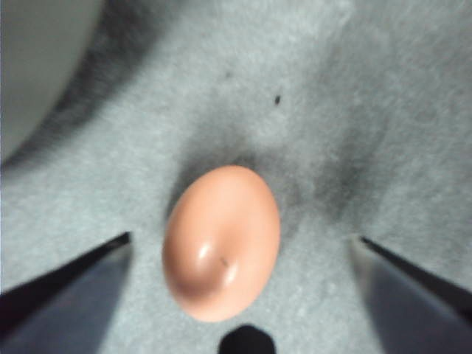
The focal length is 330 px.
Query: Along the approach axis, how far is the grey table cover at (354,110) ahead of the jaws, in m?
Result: 0.029 metres
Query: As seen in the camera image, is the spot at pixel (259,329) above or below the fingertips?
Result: below
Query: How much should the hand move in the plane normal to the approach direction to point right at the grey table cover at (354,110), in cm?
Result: right by 4.9 centimetres, up by 4.7 centimetres
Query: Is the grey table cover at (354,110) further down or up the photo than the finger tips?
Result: up
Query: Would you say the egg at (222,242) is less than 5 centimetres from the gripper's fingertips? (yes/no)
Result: yes
